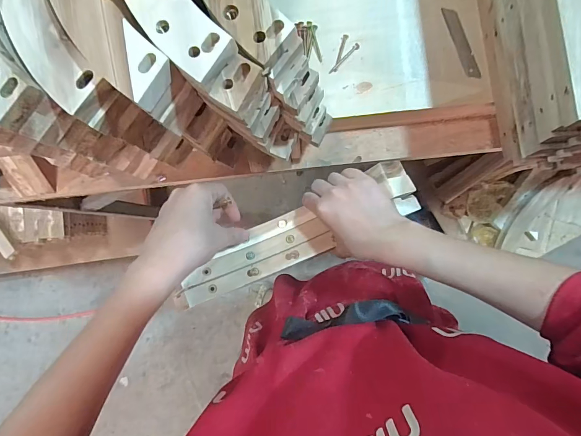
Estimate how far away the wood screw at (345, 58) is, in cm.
46.9
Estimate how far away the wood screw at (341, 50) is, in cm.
46.9
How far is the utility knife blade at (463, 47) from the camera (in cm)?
46.2
